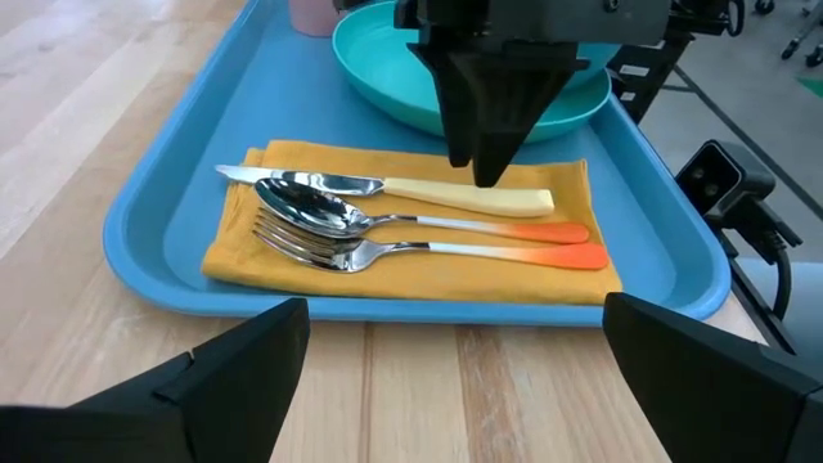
Prompt: Relative to where the hand is now, is the teal bowl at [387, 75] left or right? Use a full sentence.
Response: To bring the tool in line with the teal bowl, nudge it left.

Prompt: In the tool frame, what's the up-or-down component of the offset to the teal bowl from the tool axis? Use a full sentence.
Response: The up/down move of the end effector in its own frame that lines it up with the teal bowl is 2.5 inches up.

Prompt: State the up/down offset of the pink cup from the gripper's pointing line in the gripper frame. Use a full sentence.
Response: In the wrist view, the vertical jog that puts the tool tip in line with the pink cup is 4.7 inches up.

Prompt: Distance from the jaw tips to the fork along the approach axis? Use a full sentence.
Response: Ignoring sideways offset, the fork is ahead of the fingertips along the gripper's pointing direction by 4.7 inches.

Prompt: How far does the arm still need to advance before the fingertips are even with the teal bowl? Use a full sentence.
Response: Along where the gripper points, the separation between its tips and the teal bowl is 12.9 inches.

Prompt: Measure the sideways offset of the knife from the jaws. Use a full sentence.
Response: Measured sideways from the fingers, the position of the knife is 1.8 inches to the right.

Prompt: What's the distance between the gripper's fingertips and the orange-yellow napkin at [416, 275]? Use a full sentence.
Response: The straight-line distance between the gripper tips and the orange-yellow napkin is 4.9 inches.

Prompt: Report the distance the knife lies ahead of the fingertips along the gripper's heading. Use a full sentence.
Response: Projected onto the approach axis, the distance from the fingertips to the knife comes to 6.7 inches.

